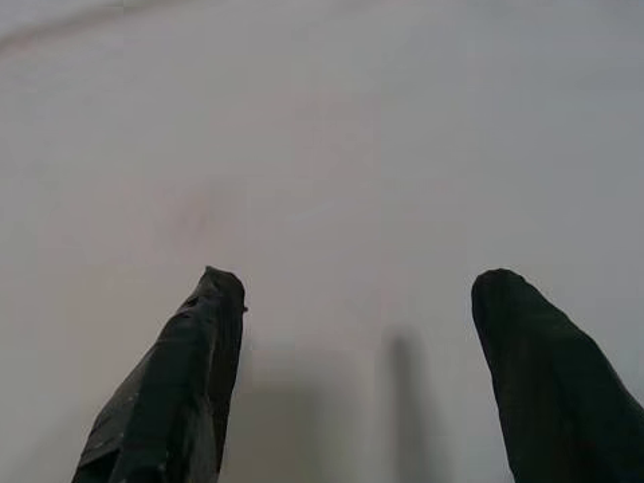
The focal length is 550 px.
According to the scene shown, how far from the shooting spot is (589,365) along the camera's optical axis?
74 millimetres

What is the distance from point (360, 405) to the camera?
153 mm

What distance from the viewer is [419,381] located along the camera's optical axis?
0.156 meters

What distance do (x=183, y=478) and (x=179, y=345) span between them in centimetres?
1.8

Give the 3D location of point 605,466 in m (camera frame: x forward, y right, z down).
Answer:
(0.062, 0.032, 0.025)

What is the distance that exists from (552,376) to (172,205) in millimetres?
145

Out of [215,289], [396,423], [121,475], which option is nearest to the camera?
[121,475]

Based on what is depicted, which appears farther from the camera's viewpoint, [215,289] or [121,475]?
[215,289]

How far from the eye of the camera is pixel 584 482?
6.5 centimetres

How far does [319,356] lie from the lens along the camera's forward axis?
159mm

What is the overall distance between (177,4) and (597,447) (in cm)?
22.9

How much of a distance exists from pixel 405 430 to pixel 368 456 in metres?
0.013

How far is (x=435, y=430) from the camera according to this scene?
0.493ft

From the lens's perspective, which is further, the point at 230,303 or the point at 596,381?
the point at 230,303

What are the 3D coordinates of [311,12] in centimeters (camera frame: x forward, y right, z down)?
(22.9, -0.4, -9.6)

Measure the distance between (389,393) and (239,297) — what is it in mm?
71

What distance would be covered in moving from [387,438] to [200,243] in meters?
0.085

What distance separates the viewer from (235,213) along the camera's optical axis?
18.6 cm

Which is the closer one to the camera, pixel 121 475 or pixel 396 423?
pixel 121 475

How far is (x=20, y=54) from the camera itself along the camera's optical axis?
22.2 centimetres

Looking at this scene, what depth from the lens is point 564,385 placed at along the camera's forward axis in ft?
0.235

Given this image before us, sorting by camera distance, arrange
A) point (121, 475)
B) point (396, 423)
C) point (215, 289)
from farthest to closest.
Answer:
1. point (396, 423)
2. point (215, 289)
3. point (121, 475)

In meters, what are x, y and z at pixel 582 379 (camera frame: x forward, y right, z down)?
(0.072, 0.034, 0.018)
